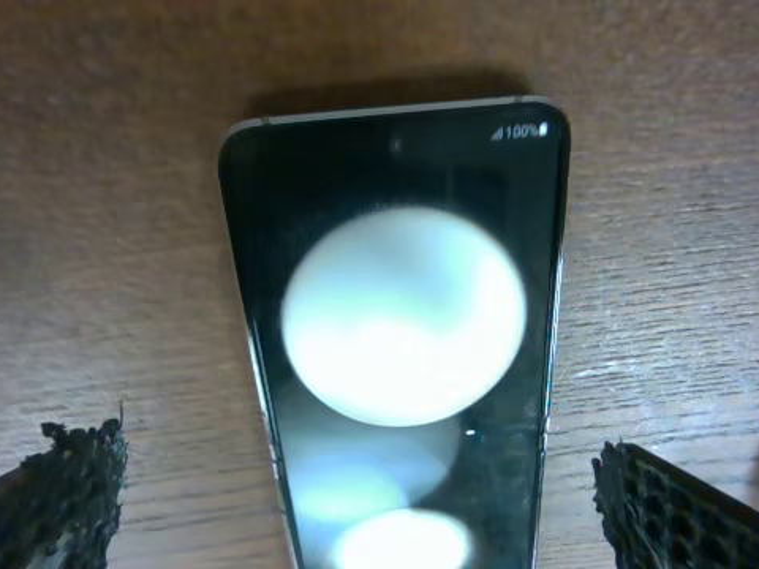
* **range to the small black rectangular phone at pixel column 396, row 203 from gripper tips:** 2.1 inches
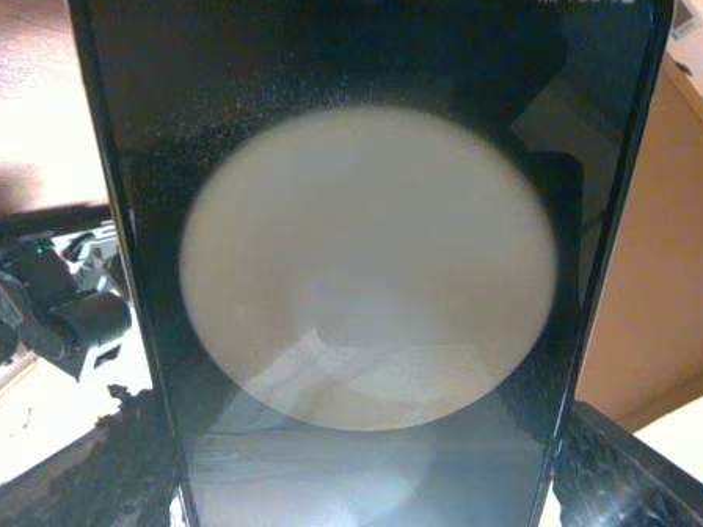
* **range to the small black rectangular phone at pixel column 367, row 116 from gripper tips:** 2.3 inches
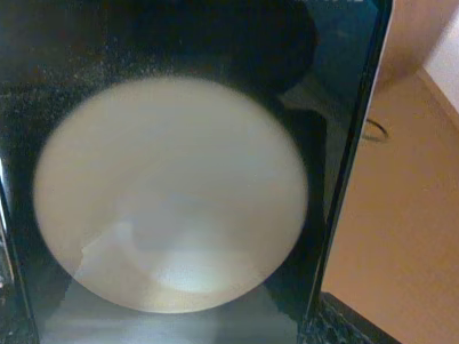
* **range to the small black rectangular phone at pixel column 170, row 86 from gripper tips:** 2.3 inches
